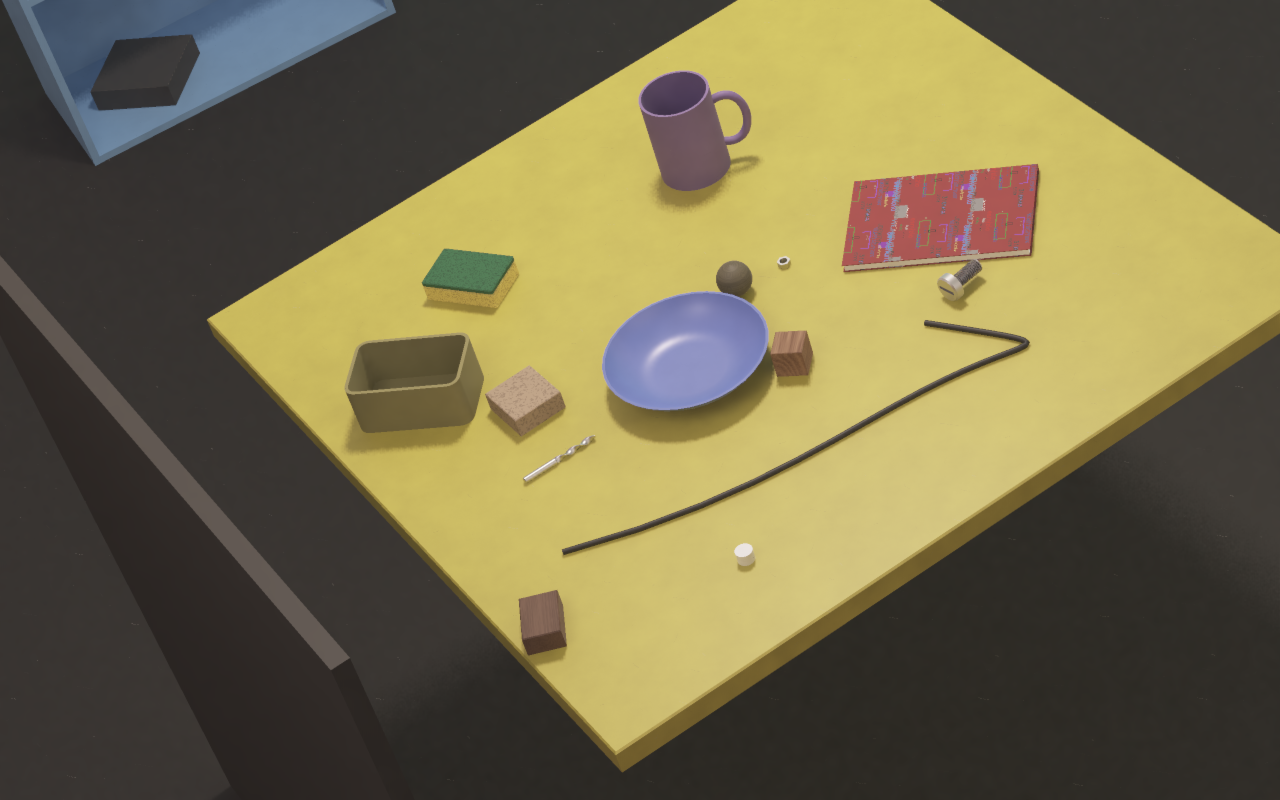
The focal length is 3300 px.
I'd like the distance from the camera to pixel [955, 80]. Use m. Round it.

3.8 metres.

Give an estimate of the distance between the book @ [941, 218] and the mug @ [689, 129]. Use m. Round it.

0.3 metres.

Along the viewing direction, how far away is the mug @ [689, 129] in m? Round it.

3.7 metres.

Distance of the book @ [941, 218] from the lens in m? Round it.

3.6 metres.

Give me the range from the camera to pixel [440, 390]. Use m. Round it.

3.5 metres.

Compute the depth of the bolt @ [958, 280] in camera coordinates. Use m. Round it.

3.5 metres.

